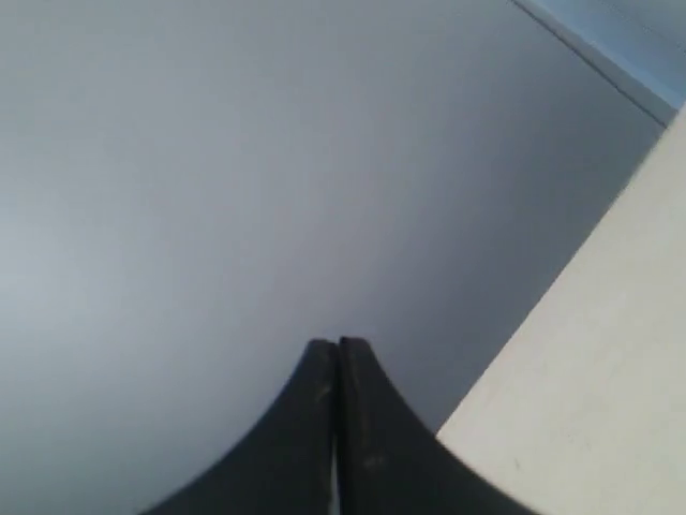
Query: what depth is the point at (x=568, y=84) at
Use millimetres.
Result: Its depth is about 887mm.
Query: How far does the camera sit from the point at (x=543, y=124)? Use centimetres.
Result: The point at (x=543, y=124) sits about 88.9cm away.
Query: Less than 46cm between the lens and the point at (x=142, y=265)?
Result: no
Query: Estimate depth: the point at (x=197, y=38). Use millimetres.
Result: Looks like 830mm.
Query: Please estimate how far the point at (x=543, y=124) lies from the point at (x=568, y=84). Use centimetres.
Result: They're about 7.8cm apart.
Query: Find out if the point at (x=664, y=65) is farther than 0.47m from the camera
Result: yes
